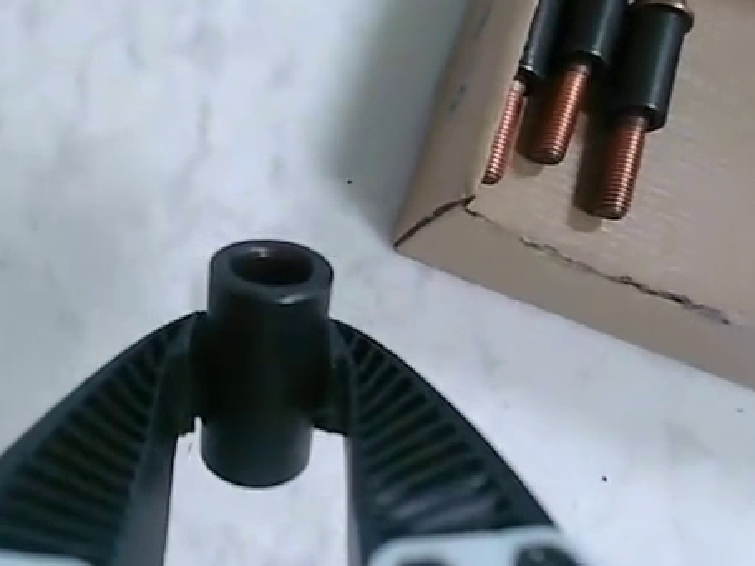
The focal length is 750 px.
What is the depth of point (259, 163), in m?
0.210
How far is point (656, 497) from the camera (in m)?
0.202
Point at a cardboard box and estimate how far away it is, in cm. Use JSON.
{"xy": [475, 98], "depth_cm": 18.2}
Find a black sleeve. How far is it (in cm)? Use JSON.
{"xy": [266, 380], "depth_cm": 11.9}
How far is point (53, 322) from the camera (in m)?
0.190
